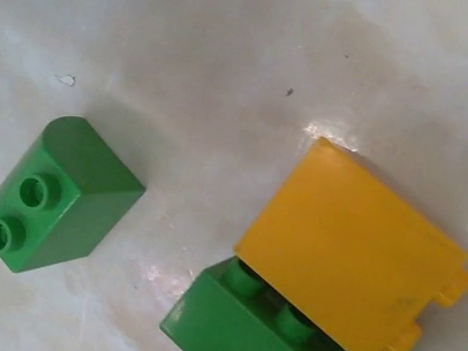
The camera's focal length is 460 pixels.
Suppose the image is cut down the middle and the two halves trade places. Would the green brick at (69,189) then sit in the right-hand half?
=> yes
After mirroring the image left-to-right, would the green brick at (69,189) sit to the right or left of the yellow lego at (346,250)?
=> right
